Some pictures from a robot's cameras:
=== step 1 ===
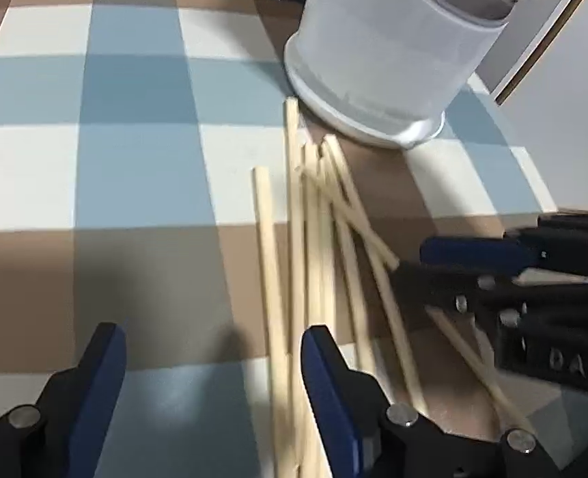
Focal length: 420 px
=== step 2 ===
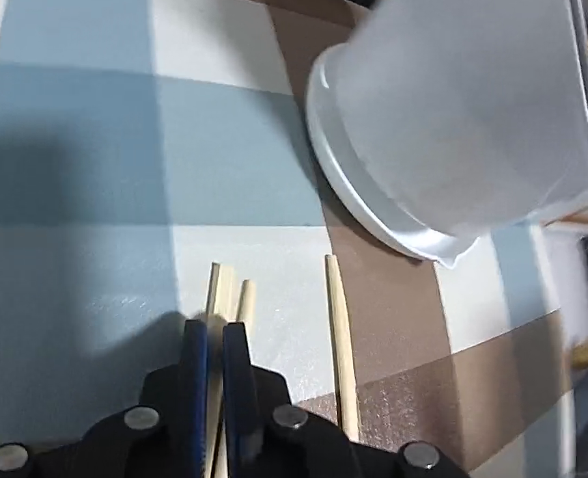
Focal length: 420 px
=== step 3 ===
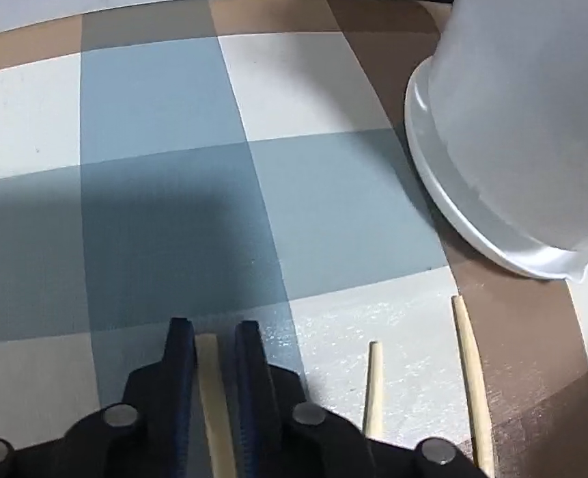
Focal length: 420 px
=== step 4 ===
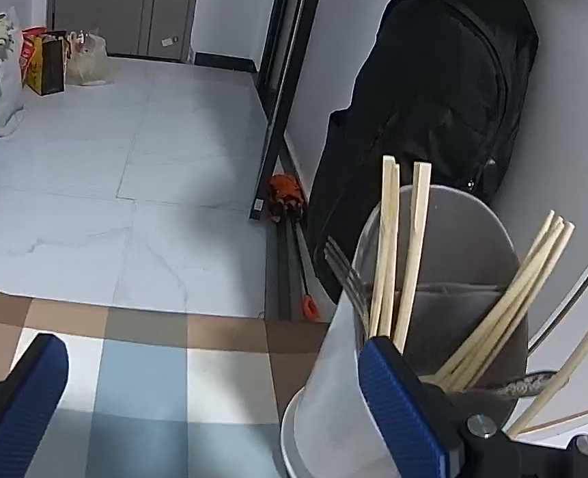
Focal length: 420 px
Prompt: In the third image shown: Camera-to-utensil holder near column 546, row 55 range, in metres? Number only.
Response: 0.085

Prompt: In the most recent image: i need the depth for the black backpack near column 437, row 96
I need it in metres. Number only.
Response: 0.403

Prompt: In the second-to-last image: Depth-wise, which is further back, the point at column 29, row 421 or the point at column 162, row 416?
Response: point at column 29, row 421

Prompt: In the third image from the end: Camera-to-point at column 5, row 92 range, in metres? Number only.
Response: 0.107

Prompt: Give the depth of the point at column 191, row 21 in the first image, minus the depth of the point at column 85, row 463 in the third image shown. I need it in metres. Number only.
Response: 0.202

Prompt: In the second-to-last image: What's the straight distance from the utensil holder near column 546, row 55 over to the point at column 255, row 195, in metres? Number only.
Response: 0.104

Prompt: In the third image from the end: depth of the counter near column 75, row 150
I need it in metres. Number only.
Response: 0.115

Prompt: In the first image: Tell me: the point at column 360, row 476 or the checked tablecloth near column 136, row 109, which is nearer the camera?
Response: point at column 360, row 476

